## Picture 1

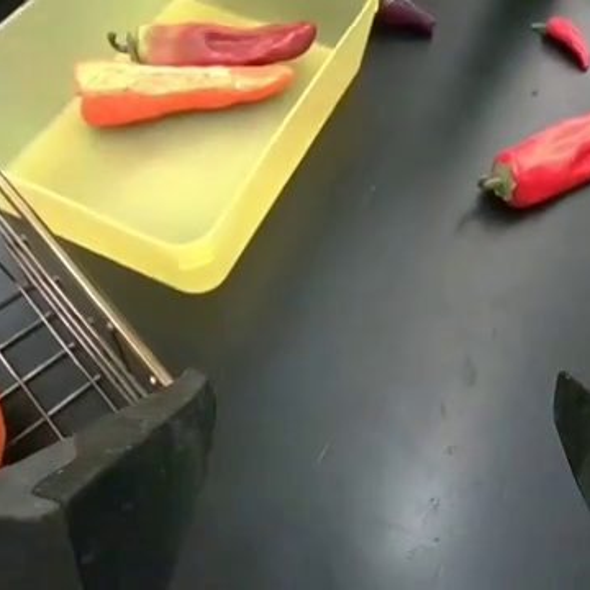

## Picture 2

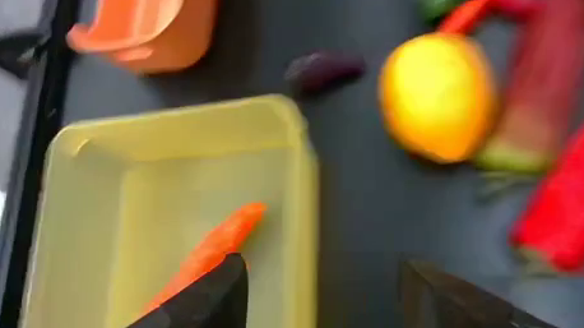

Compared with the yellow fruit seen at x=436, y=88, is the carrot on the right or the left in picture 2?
left

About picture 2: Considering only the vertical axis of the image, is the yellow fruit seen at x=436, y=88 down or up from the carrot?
up

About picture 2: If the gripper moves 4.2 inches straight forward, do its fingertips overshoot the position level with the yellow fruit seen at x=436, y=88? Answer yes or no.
No.

